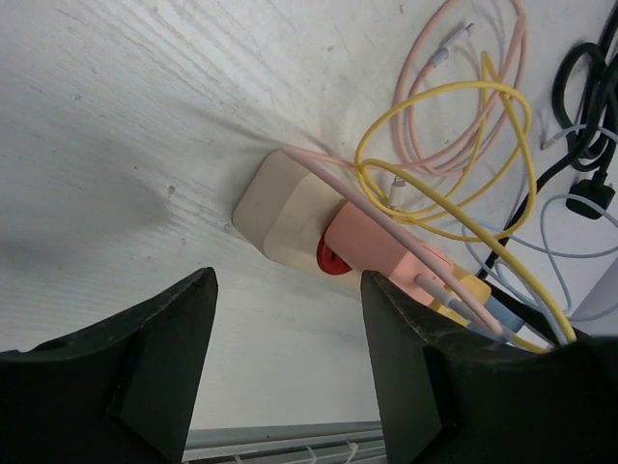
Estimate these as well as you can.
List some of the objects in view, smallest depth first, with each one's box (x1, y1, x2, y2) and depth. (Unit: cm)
- pink block: [324, 202, 454, 305]; 16.1 cm
- pink cable: [392, 0, 527, 177]; 23.8 cm
- black power cable: [505, 3, 618, 229]; 31.8 cm

